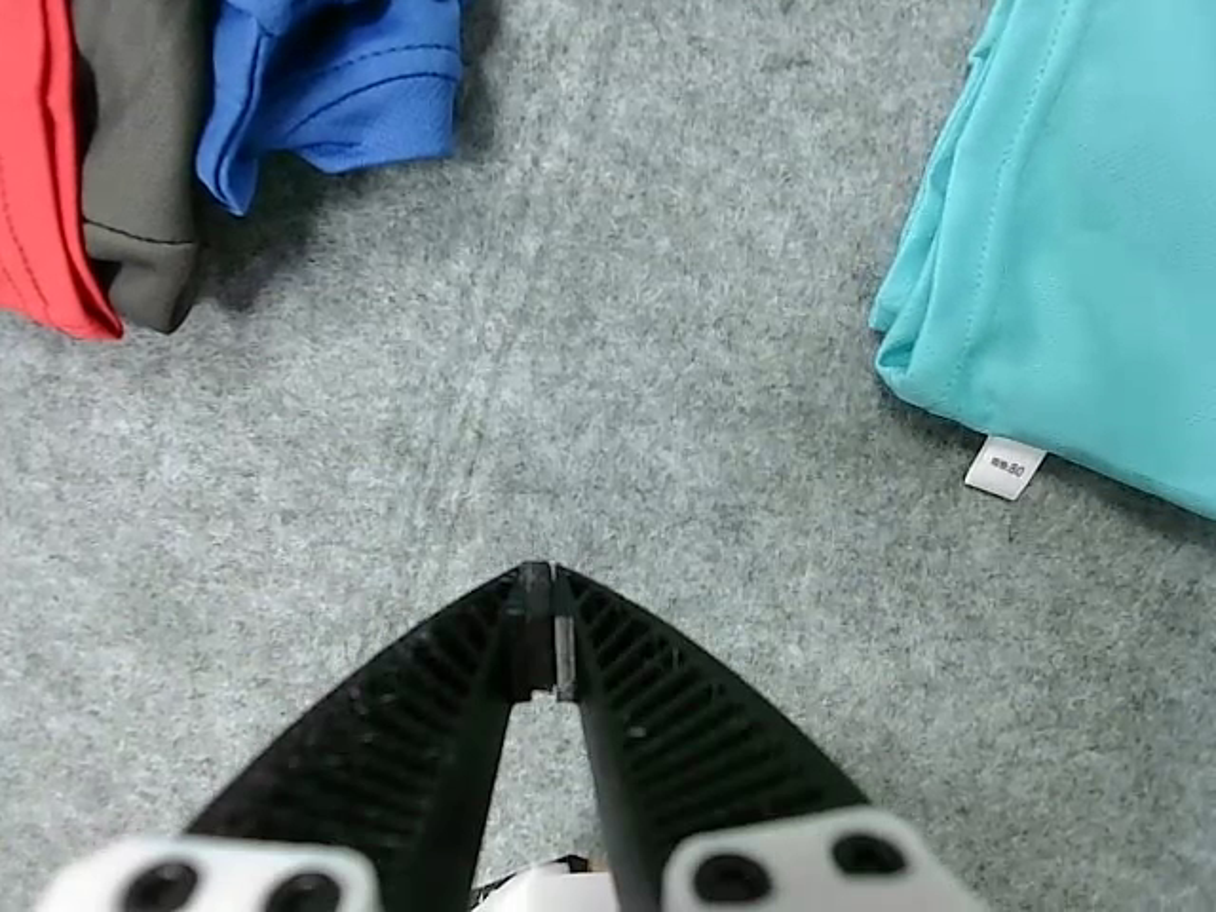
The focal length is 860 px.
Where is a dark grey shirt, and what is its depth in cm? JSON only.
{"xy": [143, 152], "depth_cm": 17.7}
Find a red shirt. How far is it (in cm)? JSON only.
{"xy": [38, 171], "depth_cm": 17.9}
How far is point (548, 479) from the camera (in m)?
0.224
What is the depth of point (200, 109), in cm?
17.4
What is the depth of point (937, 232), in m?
0.201
